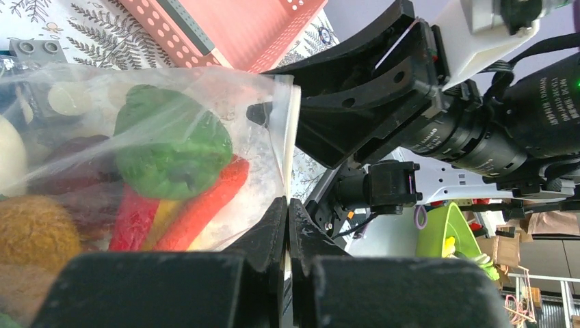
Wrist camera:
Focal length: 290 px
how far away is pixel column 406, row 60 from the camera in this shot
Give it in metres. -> 0.161
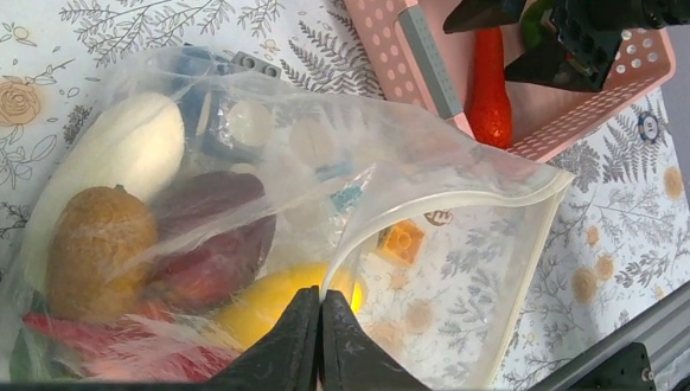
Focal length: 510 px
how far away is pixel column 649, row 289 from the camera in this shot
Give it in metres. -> 0.599
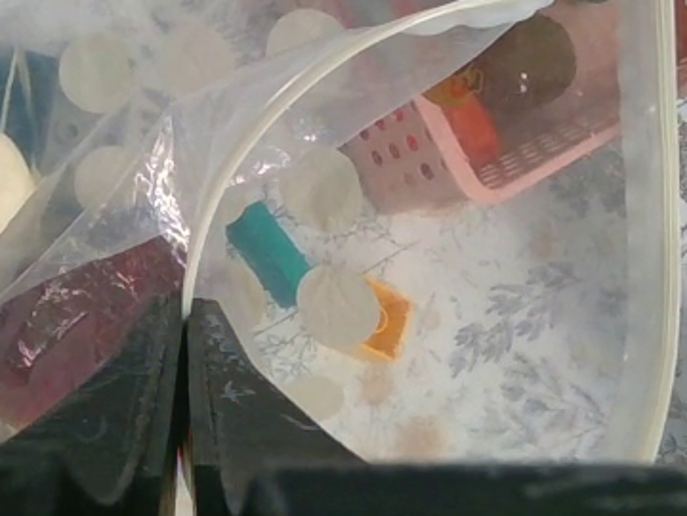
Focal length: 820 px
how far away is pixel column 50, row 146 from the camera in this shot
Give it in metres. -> 0.290
